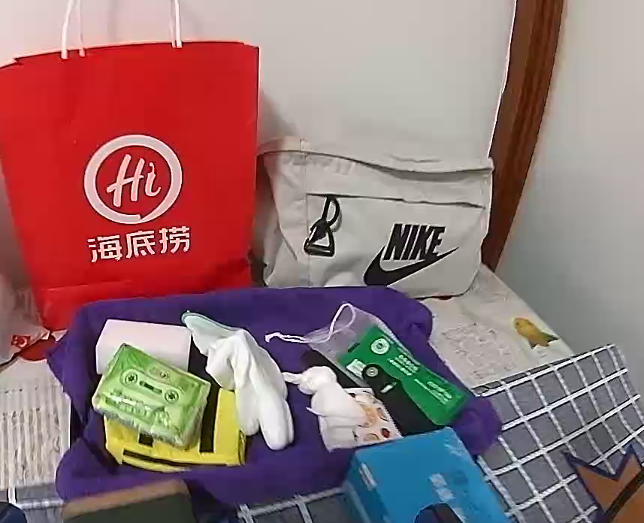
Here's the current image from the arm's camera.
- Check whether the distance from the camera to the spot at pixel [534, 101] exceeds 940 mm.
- no
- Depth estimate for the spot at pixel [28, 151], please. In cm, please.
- About 32.4 cm.
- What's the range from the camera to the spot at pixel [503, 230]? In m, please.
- The camera is 0.826 m from the spot at pixel [503, 230].
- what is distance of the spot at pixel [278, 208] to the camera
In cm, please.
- I'd say 49.5 cm.
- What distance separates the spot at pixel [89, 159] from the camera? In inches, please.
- Its depth is about 13.8 in.
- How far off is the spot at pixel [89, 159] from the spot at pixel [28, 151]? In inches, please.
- Roughly 2.1 in in a straight line.
